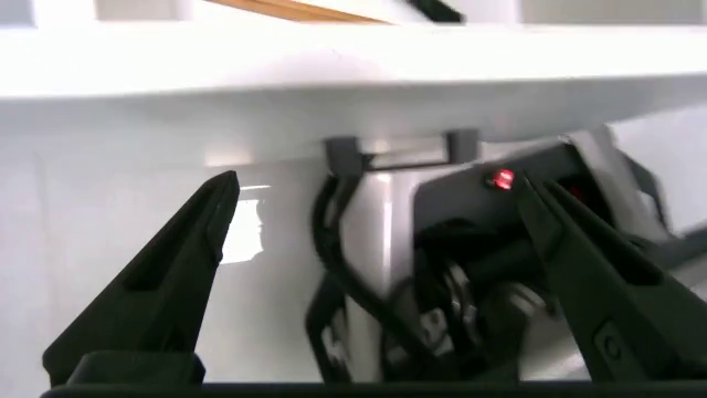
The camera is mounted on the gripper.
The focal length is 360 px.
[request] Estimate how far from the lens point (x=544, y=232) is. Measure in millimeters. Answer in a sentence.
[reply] That's 107 mm.
